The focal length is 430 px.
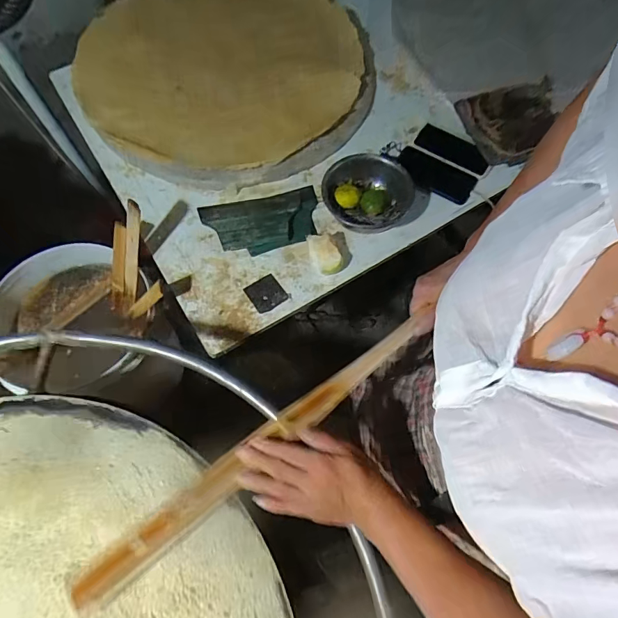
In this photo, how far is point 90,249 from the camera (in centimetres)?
81.1

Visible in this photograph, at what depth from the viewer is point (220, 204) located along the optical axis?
33.37 inches

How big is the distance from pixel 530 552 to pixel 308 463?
26.2 cm

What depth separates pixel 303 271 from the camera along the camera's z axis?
0.779 metres

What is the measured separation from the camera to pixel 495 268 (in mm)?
289

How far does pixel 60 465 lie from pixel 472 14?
1267mm

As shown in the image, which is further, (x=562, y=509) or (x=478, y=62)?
(x=478, y=62)

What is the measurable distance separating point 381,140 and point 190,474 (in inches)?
28.77

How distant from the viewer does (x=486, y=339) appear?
0.286 m

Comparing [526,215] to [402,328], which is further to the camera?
[402,328]

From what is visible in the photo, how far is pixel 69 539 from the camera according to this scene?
44.5 centimetres

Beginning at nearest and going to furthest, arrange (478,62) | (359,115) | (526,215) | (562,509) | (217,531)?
1. (562,509)
2. (526,215)
3. (217,531)
4. (359,115)
5. (478,62)

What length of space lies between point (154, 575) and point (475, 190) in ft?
2.692

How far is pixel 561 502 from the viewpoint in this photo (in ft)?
0.680

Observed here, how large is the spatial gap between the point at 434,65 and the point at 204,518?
1048mm

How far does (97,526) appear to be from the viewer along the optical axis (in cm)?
45.0

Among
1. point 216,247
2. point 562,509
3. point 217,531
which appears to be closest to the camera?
point 562,509

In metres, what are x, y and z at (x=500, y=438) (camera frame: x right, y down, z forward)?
(0.110, 0.075, 0.246)

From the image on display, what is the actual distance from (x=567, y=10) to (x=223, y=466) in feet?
4.672

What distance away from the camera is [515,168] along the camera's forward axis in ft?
2.807

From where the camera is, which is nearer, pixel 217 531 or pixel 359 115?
pixel 217 531

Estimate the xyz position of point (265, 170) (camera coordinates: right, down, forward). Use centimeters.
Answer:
(-8.6, -27.2, 83.9)

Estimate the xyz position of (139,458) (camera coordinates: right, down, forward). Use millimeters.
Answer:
(-192, 169, 484)
